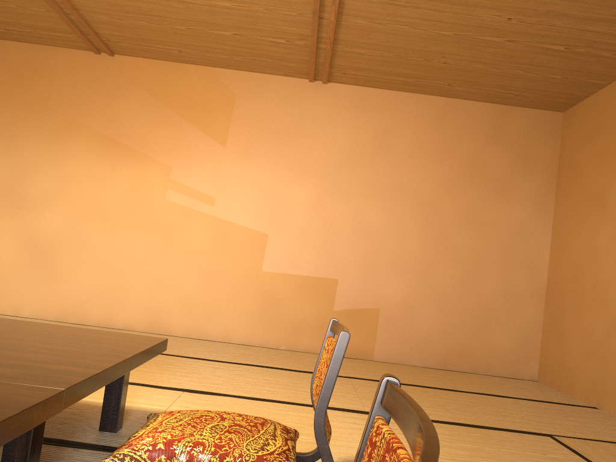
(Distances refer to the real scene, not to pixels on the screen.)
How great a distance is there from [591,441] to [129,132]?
4308 mm

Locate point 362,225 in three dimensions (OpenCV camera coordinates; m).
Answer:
(0.50, -0.14, 4.90)

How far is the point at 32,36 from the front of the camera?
15.7ft

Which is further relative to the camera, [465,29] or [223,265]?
[223,265]

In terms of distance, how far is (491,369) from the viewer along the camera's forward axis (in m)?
4.84

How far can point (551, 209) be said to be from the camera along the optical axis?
4.94 m

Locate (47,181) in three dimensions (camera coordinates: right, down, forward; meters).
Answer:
(-2.38, -0.55, 4.87)

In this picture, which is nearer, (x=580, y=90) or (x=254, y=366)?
(x=254, y=366)

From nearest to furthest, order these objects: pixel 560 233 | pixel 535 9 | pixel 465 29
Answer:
pixel 535 9, pixel 465 29, pixel 560 233

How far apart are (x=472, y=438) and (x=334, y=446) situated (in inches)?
31.4

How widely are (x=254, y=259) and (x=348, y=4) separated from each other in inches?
91.1

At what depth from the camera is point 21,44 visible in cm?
494

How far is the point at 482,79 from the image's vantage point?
446 cm

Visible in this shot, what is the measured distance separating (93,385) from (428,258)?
3852 mm

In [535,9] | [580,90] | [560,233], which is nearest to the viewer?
[535,9]

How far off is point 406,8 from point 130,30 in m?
2.30

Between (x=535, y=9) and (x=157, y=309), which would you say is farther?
(x=157, y=309)

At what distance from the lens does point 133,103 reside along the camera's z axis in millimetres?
4932

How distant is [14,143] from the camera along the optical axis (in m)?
4.89

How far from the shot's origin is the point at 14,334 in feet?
6.17

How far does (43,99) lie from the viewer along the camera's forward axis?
16.1ft

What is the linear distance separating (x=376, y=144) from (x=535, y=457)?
3168 millimetres

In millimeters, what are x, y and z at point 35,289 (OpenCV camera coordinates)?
(-2457, 433, 4814)
